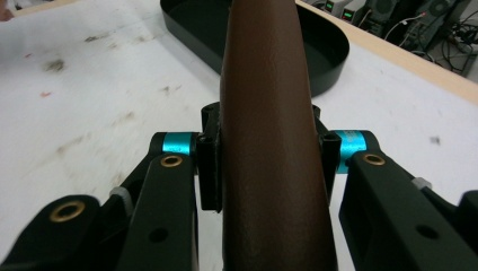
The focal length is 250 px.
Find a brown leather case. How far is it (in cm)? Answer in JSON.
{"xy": [277, 227], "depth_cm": 6.9}
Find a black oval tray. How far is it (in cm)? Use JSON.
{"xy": [194, 17], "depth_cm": 38.0}
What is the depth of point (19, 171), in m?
0.21
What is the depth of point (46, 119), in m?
0.25
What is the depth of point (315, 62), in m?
0.30
